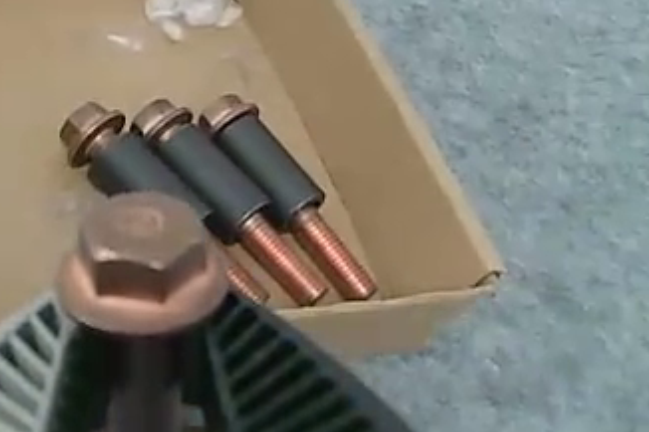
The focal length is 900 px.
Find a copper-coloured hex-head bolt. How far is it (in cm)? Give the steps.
Location: (231, 118)
Edge pixels: (273, 214), (314, 182)
Size in pixels = √((314 - 273)² + (214 - 182)²) = 52 px
Real size ≈ 1.4 cm
Depth = focal length × real size / size in pixels = 900 × 1.4 / 52 = 24.2 cm
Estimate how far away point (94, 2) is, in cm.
27.4
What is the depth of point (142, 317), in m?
0.107
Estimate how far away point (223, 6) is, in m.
0.289
